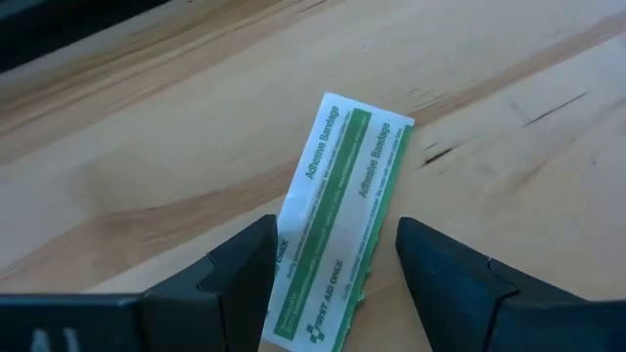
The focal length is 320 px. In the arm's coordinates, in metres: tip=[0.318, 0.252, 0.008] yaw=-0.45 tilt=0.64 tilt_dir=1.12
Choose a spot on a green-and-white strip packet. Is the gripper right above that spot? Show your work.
Green-and-white strip packet: pixel (335, 203)
Spot straight below the gripper: (344, 234)
Gap right in the picture ≈ -0.003 m
Gap up in the picture ≈ 0.010 m
Picture right, in the arm's axes = (cos(yaw), sin(yaw)) = (cos(-0.45), sin(-0.45)) = (0.900, -0.435)
Picture up, in the arm's axes = (-sin(yaw), cos(yaw)) = (0.435, 0.900)
Move = gap right × picture right + gap up × picture up = -0.003 × (0.900, -0.435) + 0.010 × (0.435, 0.900) = (0.002, 0.010) m
Goal = tip + move = (0.318, 0.252) + (0.002, 0.010) = (0.320, 0.262) m
Distance to move = √(0.002² + 0.010²) = 0.010 m
Lined up (within 0.02 m)? 0.010 < 0.02, so yes
